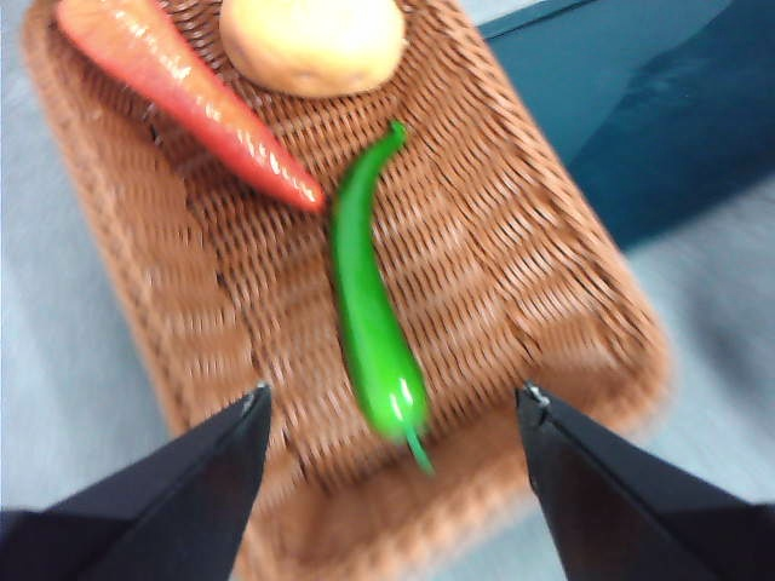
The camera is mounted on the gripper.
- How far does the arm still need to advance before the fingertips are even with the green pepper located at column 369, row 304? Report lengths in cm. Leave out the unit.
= 11.3
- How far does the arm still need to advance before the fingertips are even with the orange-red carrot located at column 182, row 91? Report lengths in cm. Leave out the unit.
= 15.2
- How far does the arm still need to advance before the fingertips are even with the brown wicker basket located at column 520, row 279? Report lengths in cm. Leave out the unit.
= 14.4
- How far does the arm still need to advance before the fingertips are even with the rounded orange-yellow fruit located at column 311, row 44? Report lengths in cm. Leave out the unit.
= 16.9
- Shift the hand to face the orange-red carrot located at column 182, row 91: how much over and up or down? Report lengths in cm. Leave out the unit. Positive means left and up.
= [9.7, 6.9]
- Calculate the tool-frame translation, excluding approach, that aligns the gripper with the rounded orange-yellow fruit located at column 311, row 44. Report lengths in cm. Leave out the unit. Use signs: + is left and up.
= [4.0, 9.0]
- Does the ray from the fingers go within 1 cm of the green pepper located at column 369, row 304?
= Nope
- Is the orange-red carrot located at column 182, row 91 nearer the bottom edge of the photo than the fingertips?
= Nope
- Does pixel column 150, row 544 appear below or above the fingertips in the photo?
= Below
